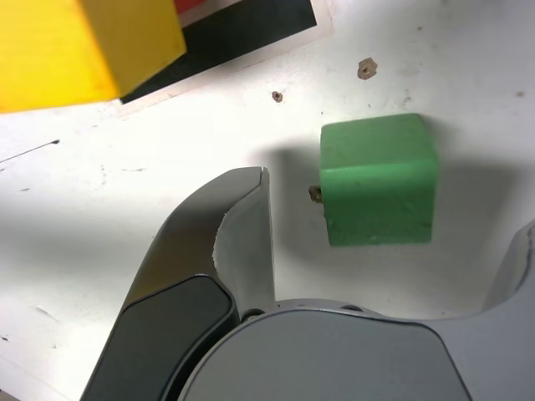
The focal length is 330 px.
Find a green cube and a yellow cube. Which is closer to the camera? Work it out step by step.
Green cube: at (379, 162), depth ≈ 10.9 cm
Yellow cube: at (71, 52), depth ≈ 6.2 cm
Comparison: 6.2 < 10.9
Closer: yellow cube
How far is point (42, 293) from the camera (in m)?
0.287
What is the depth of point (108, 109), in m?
0.162
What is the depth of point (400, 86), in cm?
13.4
